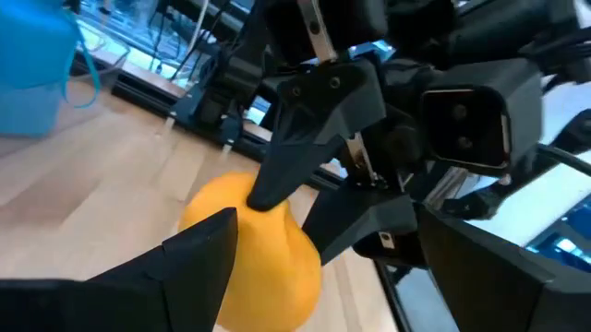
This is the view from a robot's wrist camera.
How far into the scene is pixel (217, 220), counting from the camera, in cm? 9.3 cm
